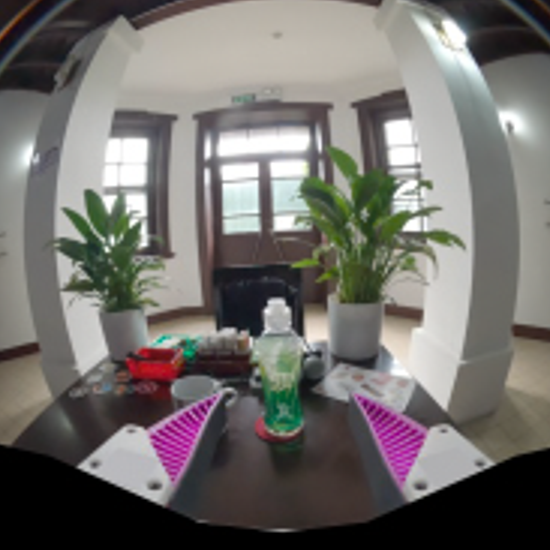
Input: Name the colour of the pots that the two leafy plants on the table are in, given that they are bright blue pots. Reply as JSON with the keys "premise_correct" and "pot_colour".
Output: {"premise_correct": false, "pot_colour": "white"}
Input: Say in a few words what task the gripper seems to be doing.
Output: Picking up or placing a bottle
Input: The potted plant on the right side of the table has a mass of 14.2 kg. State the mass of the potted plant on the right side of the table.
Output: 14.2 kg
Input: How far is the dark counter located at (278, 470) from me, looking through this camera?
Output: 0.30m
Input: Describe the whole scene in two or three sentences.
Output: A gripper with two magenta-ribbed fingers reaches over a dark table holding a bottle of green liquid, a pale cup, a red container, some papers and two potted leafy plants. Behind the table are a dark chair, white pillars and a brown-framed door with windows on either side.
